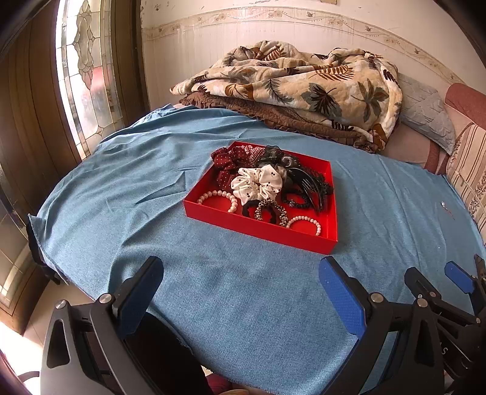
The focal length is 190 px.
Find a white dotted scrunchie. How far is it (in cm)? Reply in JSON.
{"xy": [258, 184], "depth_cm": 32.8}
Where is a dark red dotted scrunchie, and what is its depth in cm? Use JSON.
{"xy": [225, 163], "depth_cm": 34.0}
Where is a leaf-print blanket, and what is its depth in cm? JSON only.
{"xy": [292, 85], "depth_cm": 52.2}
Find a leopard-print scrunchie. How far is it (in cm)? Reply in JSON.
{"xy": [272, 211], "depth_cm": 30.1}
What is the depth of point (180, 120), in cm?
62.6
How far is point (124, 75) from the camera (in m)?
0.749
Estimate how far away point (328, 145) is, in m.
0.543
